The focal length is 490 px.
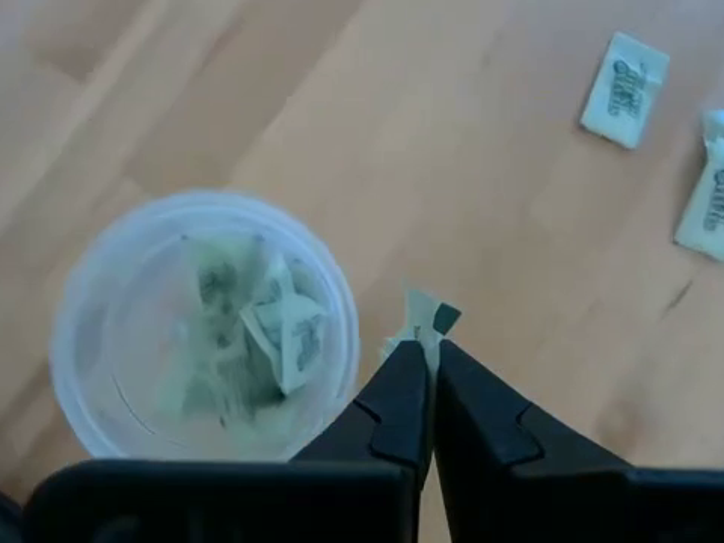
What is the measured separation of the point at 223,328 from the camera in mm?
205

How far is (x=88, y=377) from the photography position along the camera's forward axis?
175 mm

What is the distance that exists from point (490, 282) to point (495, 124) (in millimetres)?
88

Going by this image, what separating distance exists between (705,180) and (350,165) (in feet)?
0.647

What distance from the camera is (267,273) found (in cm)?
20.3

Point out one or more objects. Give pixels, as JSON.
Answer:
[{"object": "packet", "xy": [427, 314]}]

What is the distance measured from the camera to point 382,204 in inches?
10.37

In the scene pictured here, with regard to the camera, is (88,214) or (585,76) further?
(585,76)

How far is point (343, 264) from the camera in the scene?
259 millimetres

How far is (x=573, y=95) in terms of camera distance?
0.275 meters

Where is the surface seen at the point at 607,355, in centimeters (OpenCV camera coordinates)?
(13.3, 4.6, 26.3)

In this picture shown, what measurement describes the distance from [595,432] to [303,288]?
0.179 m

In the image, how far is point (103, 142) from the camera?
257 mm

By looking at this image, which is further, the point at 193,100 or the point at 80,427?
the point at 193,100

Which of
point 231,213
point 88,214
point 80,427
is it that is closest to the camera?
point 80,427

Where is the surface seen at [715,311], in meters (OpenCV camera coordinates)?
(0.197, 0.022, 0.269)

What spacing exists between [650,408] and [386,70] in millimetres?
234

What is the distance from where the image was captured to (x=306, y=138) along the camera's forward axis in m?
0.264
